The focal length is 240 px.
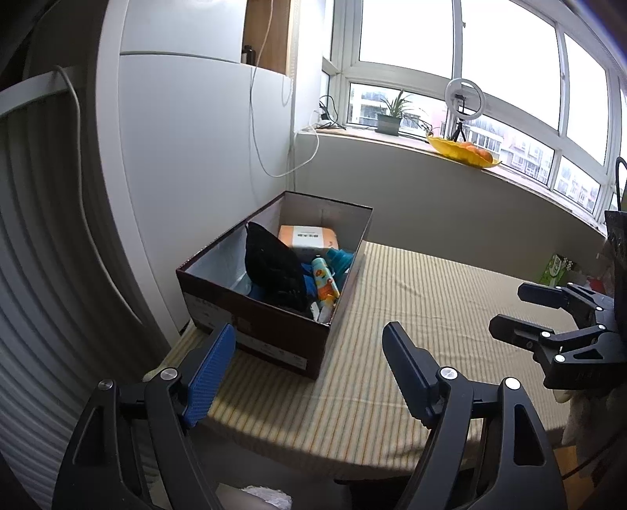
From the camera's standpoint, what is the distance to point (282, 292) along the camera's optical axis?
264 mm

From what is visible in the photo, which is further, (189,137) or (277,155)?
(277,155)

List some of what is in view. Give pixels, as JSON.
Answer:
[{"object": "windows", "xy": [506, 98]}]

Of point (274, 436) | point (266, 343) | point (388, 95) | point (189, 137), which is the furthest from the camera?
point (388, 95)

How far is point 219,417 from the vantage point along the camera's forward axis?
0.20 meters

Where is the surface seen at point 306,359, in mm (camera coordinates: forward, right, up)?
(240, -2, -105)

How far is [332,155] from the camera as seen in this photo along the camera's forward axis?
0.74 meters

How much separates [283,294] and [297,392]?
114mm

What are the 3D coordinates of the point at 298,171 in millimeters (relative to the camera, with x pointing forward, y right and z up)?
(800, -34, 310)

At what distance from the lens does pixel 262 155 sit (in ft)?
1.99

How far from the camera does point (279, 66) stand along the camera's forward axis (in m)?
0.58

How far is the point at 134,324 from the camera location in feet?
1.14

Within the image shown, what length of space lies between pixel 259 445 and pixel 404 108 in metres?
1.56

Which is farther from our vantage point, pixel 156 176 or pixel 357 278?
pixel 357 278

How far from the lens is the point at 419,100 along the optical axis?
1084 millimetres

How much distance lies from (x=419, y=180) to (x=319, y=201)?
0.43 m

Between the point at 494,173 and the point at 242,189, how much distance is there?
2.637 ft

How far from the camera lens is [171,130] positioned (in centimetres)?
30.2
